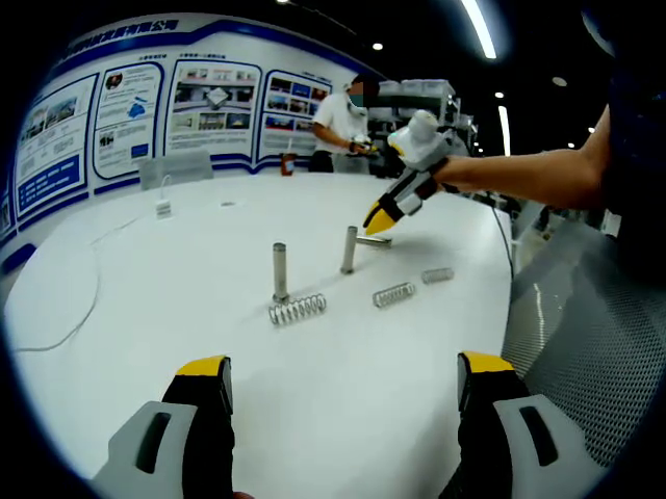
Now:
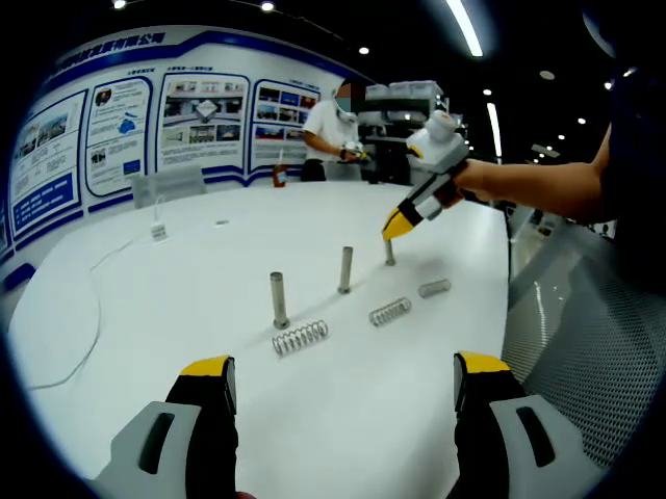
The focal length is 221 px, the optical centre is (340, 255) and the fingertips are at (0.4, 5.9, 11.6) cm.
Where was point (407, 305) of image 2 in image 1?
[411, 289]
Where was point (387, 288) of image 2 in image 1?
[391, 271]
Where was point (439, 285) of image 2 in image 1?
[442, 273]
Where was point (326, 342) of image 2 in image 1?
[324, 317]
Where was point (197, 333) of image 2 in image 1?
[194, 306]
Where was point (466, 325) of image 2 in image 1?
[469, 316]
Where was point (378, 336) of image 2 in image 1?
[380, 318]
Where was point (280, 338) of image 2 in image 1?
[277, 307]
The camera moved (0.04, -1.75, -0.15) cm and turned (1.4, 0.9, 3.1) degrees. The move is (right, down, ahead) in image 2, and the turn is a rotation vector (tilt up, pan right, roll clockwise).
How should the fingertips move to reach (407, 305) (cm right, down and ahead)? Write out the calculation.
In image 1: (411, 289)
Lens distortion: too large to triangulate
Estimated depth ≈ 24.5 cm
Right of the camera ≈ 7.8 cm
Down from the camera ≈ 5.8 cm
From the fingertips = (right, down, depth) - fingertips = (7.8, 5.8, 24.5) - (0.4, 5.9, 11.6) = (7.4, -0.1, 12.9) cm
If I closed now, would that point be between the fingertips? no
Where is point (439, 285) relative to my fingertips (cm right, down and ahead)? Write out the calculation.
In image 1: (442, 273)
Lens distortion: too large to triangulate
Estimated depth ≈ 27.9 cm
Right of the camera ≈ 13.6 cm
Down from the camera ≈ 4.2 cm
From the fingertips = (right, down, depth) - fingertips = (13.6, 4.2, 27.9) - (0.4, 5.9, 11.6) = (13.2, -1.7, 16.3) cm
If I closed now, would that point be between the fingertips? no
